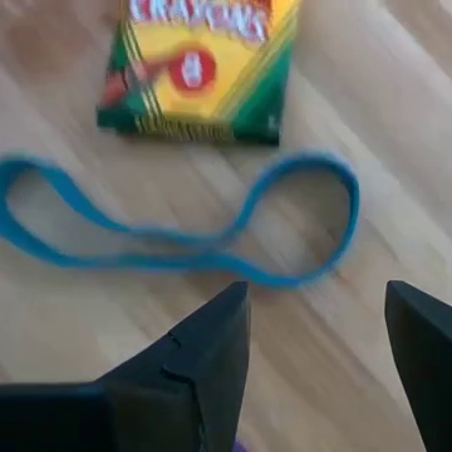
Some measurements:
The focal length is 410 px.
[request] Q: in the end effector's frame, how should the end effector translate to align with the loose crayon box seen at column 205, row 63? Answer in centimetres.
[reply] 4.0 centimetres left; 5.9 centimetres up
[request] What depth would a depth sensor at the camera report for the loose crayon box seen at column 205, row 63? Answer in centimetres.
[reply] Approx. 14.4 centimetres
